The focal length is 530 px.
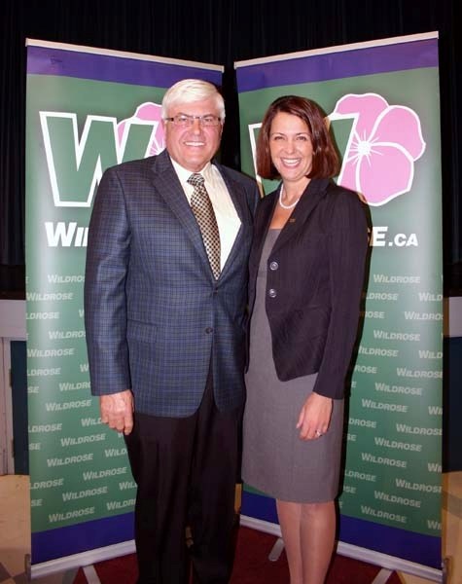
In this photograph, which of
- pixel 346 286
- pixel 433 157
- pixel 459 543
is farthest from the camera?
pixel 459 543

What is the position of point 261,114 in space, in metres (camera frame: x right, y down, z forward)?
(0.13, -0.77, 2.28)

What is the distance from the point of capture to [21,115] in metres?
5.11

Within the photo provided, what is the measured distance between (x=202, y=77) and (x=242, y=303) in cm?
112

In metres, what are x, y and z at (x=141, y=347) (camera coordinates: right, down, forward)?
(-0.28, 0.18, 1.66)

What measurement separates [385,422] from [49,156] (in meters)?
1.74

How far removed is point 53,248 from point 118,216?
62 centimetres

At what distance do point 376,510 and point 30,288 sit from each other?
172 cm

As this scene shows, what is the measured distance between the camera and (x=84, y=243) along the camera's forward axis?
2.12 metres

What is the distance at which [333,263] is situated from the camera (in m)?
1.55

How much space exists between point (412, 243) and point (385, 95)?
584 mm

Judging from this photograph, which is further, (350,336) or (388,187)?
(388,187)

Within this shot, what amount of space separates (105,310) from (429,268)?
1.25m

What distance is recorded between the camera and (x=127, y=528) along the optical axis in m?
2.38

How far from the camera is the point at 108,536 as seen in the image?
2328 millimetres

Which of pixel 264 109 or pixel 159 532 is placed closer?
pixel 159 532

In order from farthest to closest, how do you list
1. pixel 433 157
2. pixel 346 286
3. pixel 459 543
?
pixel 459 543
pixel 433 157
pixel 346 286

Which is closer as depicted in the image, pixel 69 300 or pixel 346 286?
pixel 346 286

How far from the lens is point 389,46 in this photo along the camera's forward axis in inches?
79.7

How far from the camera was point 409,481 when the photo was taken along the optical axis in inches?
86.0

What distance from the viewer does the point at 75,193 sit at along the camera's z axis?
209 centimetres

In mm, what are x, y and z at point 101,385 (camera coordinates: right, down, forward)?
(-390, 283, 1589)

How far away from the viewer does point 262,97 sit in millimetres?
2270
